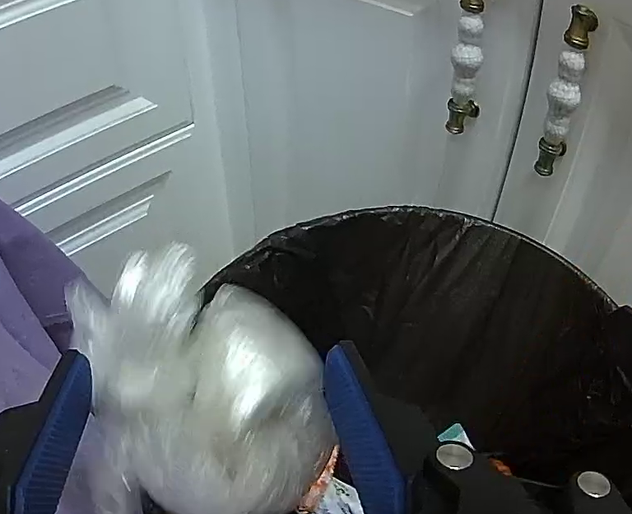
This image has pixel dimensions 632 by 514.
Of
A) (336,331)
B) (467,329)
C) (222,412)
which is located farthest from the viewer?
(336,331)

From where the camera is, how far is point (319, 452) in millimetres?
112

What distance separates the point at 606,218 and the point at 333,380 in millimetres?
301

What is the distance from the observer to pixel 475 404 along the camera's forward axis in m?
0.33

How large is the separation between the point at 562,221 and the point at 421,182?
136 millimetres

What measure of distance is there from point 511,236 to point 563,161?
0.08 metres

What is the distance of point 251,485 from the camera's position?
97 mm

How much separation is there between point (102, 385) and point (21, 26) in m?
0.47

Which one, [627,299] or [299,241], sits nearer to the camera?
[299,241]

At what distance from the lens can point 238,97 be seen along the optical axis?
1.974 ft

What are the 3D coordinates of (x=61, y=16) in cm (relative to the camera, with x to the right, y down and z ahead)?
(-25.2, -25.0, 42.7)

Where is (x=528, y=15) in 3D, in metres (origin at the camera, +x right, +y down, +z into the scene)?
(0.148, -0.152, 0.285)

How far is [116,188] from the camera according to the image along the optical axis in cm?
60.5

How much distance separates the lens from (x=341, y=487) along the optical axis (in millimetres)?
303

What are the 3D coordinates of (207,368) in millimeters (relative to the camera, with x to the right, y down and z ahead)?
(-22, 23, 101)

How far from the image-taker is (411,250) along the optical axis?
1.063 ft

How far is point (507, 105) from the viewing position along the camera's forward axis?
13.22 inches

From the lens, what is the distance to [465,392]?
1.092ft

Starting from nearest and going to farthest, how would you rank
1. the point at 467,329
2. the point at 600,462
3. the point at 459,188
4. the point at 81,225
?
1. the point at 600,462
2. the point at 467,329
3. the point at 459,188
4. the point at 81,225

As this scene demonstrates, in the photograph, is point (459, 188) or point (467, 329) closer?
point (467, 329)

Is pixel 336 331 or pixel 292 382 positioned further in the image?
pixel 336 331

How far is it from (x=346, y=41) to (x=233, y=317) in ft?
1.22

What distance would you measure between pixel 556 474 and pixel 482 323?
116 millimetres
